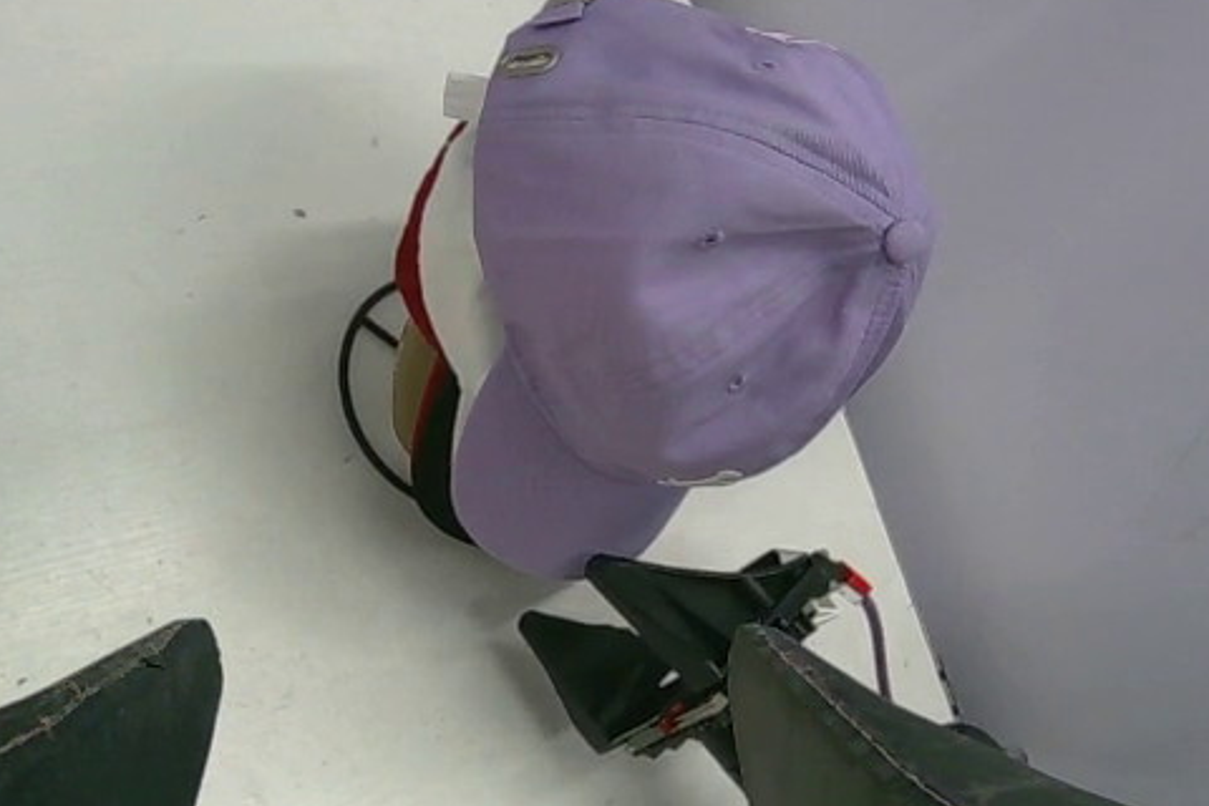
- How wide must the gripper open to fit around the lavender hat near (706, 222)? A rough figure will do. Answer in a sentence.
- The width of the lavender hat near (706, 222) is 15 cm.
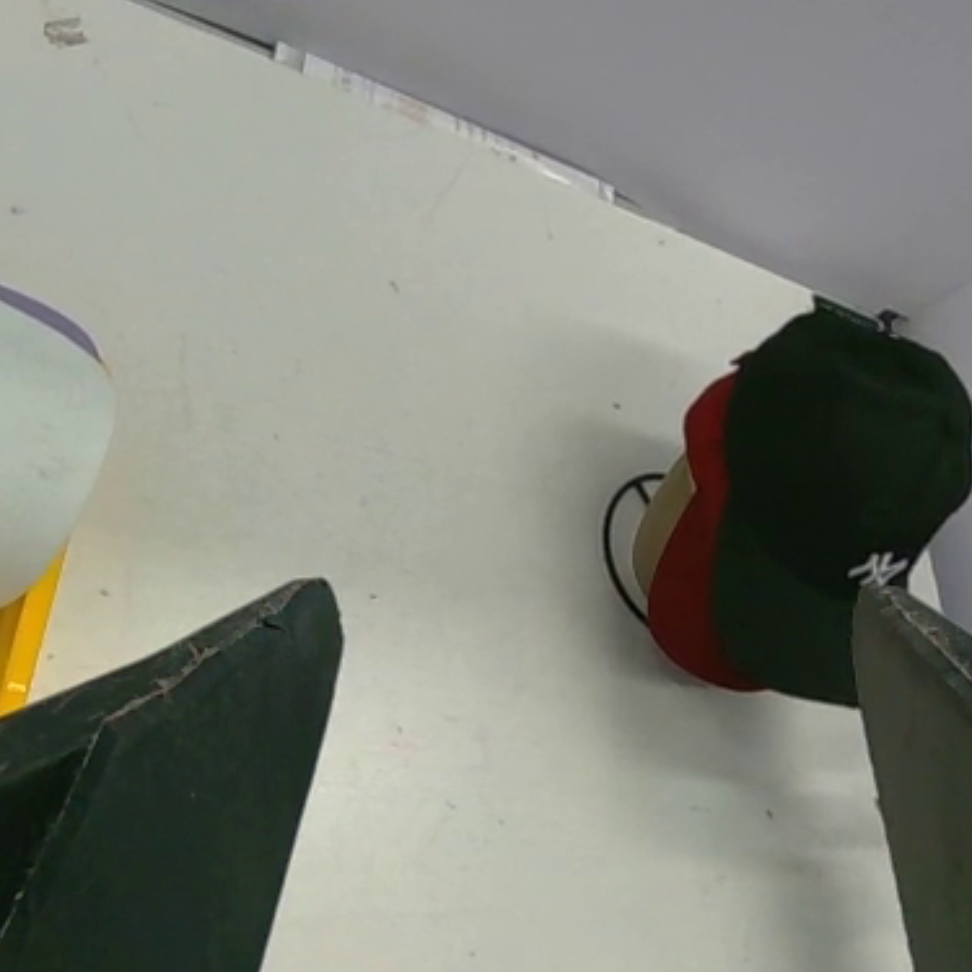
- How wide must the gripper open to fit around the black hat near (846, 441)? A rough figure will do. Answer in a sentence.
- The width of the black hat near (846, 441) is 14 cm.
